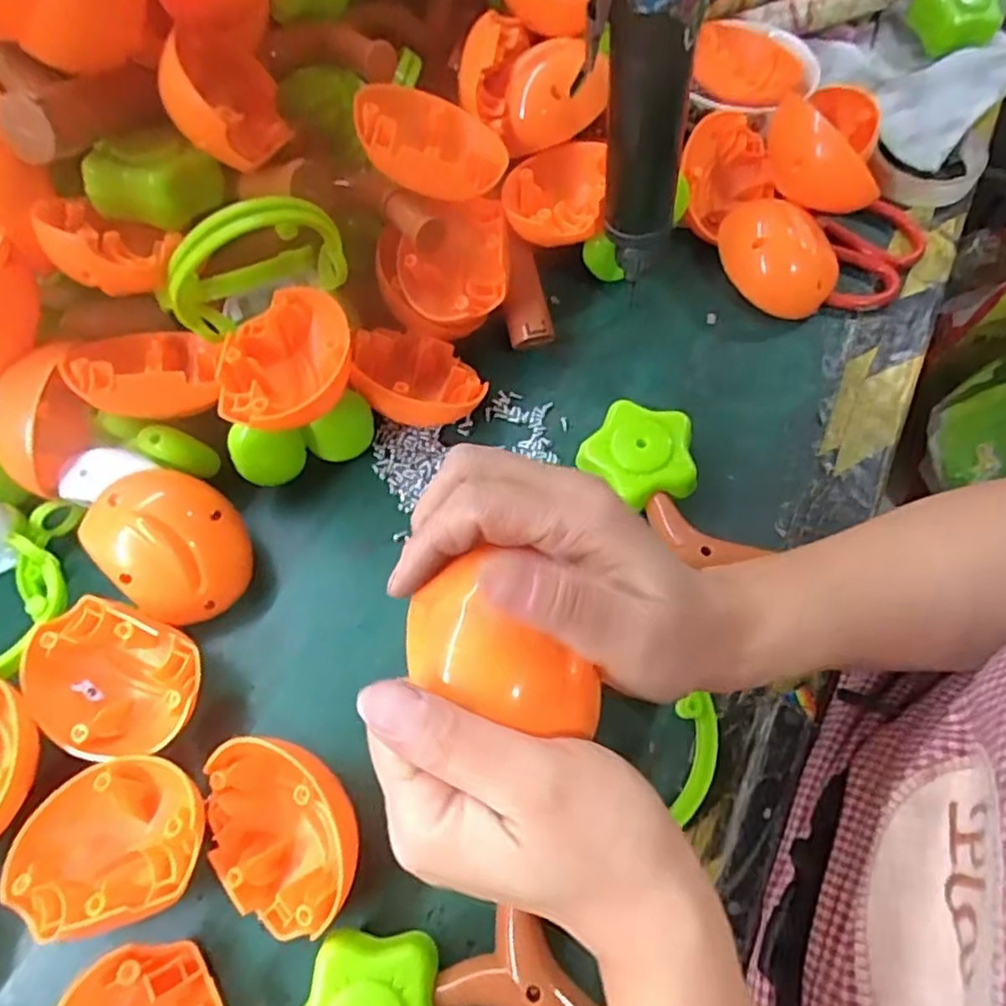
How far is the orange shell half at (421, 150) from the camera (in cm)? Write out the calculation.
Edges: (352, 107), (504, 175)
Actual size ~ 10.0 cm
Apparent size = sqrt((504 - 352)**2 + (175 - 107)**2) = 167 px
Focal length ~ 670 px
Depth = focal length * actual size / apparent size = 670 * 10.0 / 167 = 40.1 cm
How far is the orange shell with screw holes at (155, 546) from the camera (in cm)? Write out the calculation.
Edges: (110, 485), (231, 607)
Actual size ~ 9.5 cm
Apparent size = sqrt((231 - 110)**2 + (607 - 485)**2) = 172 px
Depth = focal length * actual size / apparent size = 670 * 9.5 / 172 = 37.0 cm
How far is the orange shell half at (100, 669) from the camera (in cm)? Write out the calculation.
Edges: (19, 678), (202, 678)
Actual size ~ 9.7 cm
Apparent size = 202 - 19 = 183 px
Depth = focal length * actual size / apparent size = 670 * 9.7 / 183 = 35.5 cm
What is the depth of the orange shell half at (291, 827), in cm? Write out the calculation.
Edges: (281, 739), (281, 942)
Actual size ~ 9.8 cm
Apparent size = 942 - 739 = 203 px
Depth = focal length * actual size / apparent size = 670 * 9.8 / 203 = 32.3 cm
